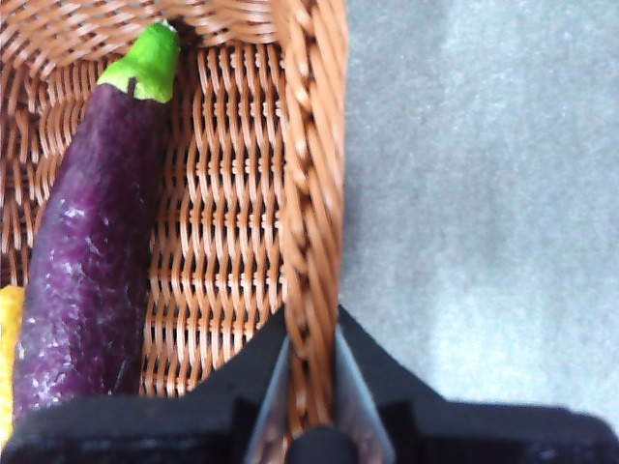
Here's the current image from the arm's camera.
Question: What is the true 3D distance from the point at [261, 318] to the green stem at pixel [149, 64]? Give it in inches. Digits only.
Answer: 3.8

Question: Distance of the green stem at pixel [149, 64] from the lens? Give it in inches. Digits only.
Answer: 5.8

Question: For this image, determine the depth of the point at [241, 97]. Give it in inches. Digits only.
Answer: 6.4

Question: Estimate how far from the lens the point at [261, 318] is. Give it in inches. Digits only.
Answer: 6.4

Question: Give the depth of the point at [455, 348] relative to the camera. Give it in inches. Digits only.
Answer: 6.1

